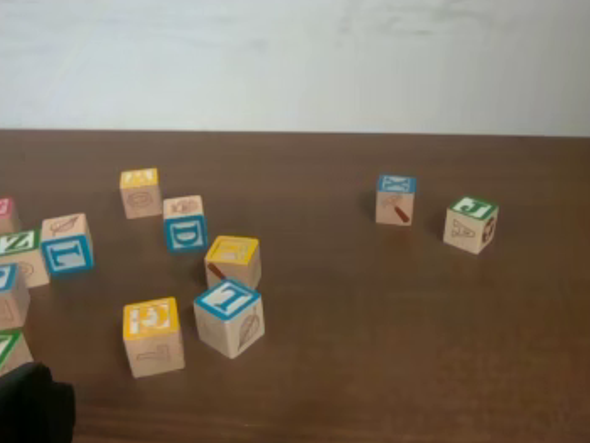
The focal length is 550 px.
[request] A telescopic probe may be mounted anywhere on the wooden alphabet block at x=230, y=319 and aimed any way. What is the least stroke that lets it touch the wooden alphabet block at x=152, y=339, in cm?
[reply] 1.1
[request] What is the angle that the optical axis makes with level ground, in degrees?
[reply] 32
